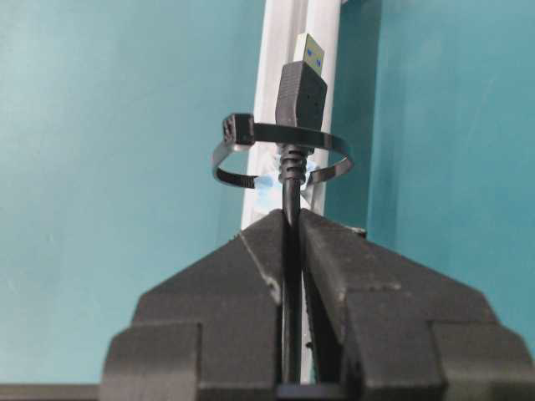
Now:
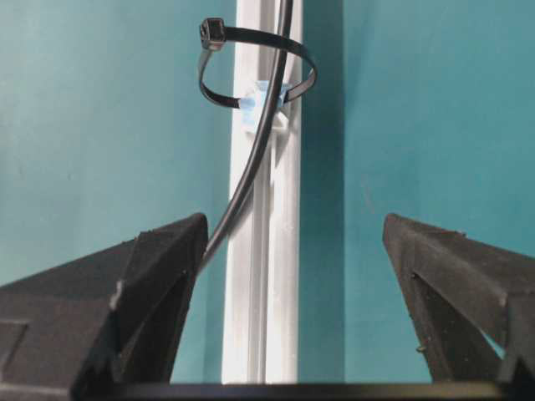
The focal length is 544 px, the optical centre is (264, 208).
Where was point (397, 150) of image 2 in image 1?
[426, 238]
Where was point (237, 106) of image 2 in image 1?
[252, 186]
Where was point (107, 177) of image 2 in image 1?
[93, 243]
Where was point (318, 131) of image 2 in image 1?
[338, 209]
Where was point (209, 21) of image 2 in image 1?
[236, 117]
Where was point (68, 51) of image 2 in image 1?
[59, 91]
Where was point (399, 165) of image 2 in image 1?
[427, 256]
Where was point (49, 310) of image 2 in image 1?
on the gripper
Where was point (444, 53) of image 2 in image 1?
[485, 129]
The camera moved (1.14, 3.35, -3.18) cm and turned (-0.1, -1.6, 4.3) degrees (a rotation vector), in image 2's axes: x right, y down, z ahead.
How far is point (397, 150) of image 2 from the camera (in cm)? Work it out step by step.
Same point in image 1: (426, 238)
Lens distortion: small
Corrected for the turn = (426, 238) rotated by (0.1, 1.6, -4.3) degrees = (444, 224)
Shift in y = 224 - 150 = 74 px
Pixels from centre = 224 - 208 = 16 px
Depth = (focal length * move down - pixels from centre * move ahead) / shift = (544 * 3.35 - 16 * (-3.18)) / 74 = (1822.4 - (-50.88)) / 74 = 1873.28 / 74 = 25.3 cm
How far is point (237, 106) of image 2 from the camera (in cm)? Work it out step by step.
Same point in image 1: (252, 186)
Lens distortion: small
Corrected for the turn = (252, 186) rotated by (0.1, 1.6, -4.3) degrees = (266, 185)
Shift in y = 185 - 106 = 79 px
Pixels from centre = 185 - 208 = -23 px
Depth = (focal length * move down - pixels from centre * move ahead) / shift = (544 * 3.35 - (-23) * (-3.18)) / 79 = (1822.4 - 73.14) / 79 = 1749.26 / 79 = 22.1 cm
